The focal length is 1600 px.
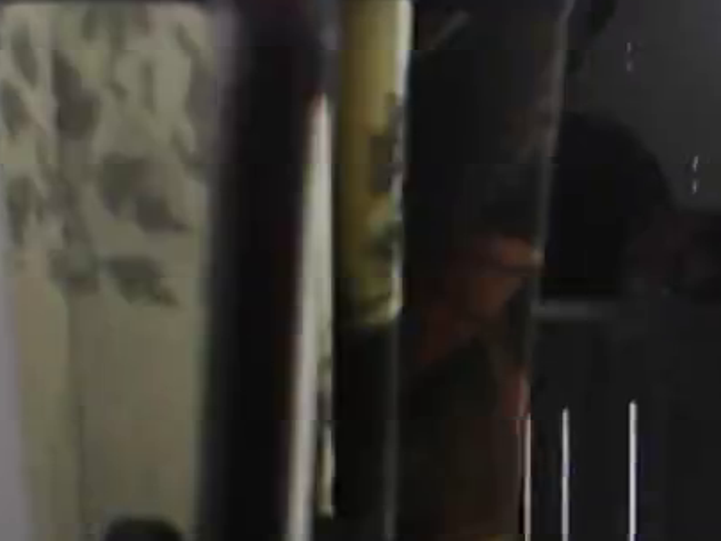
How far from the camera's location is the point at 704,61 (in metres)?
5.741

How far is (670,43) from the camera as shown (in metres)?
5.824

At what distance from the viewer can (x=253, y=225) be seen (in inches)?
3.48

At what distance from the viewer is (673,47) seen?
228.98 inches
